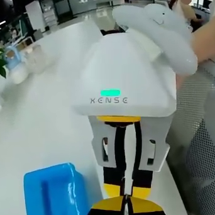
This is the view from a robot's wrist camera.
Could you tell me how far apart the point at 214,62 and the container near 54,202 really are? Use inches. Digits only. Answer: 15.5
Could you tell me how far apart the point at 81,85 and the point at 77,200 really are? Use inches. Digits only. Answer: 7.3
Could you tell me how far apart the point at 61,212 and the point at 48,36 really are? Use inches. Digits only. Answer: 56.3
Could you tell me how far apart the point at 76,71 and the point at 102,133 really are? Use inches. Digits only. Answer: 15.7
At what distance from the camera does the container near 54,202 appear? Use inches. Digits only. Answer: 8.0
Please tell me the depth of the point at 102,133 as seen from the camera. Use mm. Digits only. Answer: 136
